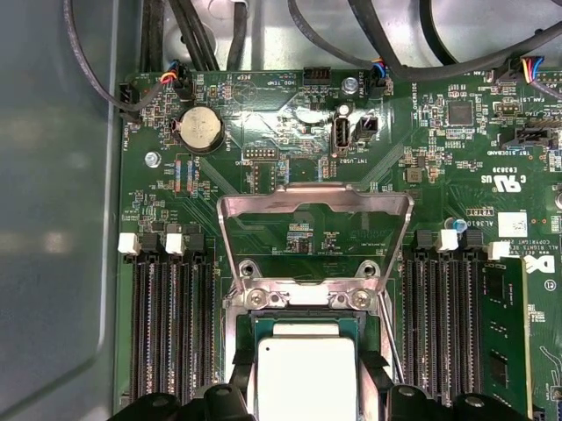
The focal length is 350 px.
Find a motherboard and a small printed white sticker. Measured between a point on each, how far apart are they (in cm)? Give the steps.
Motherboard: at (289, 174), depth ≈ 16.5 cm
Small printed white sticker: at (511, 224), depth ≈ 15.9 cm
Offset across the image ≈ 10.5 cm
Depth offset = 16.5 - 15.9 = 0.6 cm
Total distance = √(offset across the image² + depth offset²) = √(10.5² + 0.6²) = 10.5 cm
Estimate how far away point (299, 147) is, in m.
0.165
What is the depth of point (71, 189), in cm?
13.6
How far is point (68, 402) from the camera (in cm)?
13.3
